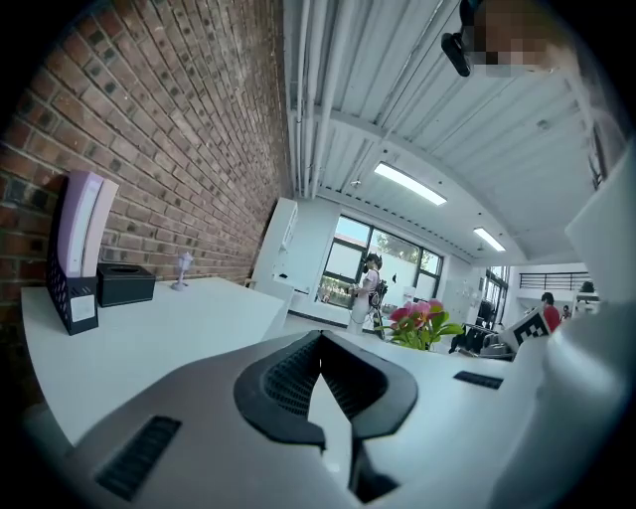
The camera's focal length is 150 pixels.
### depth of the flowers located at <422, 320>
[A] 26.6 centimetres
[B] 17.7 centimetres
[B] 17.7 centimetres

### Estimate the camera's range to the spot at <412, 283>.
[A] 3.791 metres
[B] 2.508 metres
[A] 3.791 metres

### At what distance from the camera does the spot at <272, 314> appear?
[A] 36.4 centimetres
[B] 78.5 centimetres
[B] 78.5 centimetres

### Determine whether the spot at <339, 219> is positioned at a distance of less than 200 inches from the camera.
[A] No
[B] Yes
[B] Yes

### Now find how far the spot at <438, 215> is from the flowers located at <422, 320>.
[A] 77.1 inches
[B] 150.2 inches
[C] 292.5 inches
[B] 150.2 inches

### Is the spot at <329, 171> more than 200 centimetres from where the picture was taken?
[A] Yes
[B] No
[A] Yes

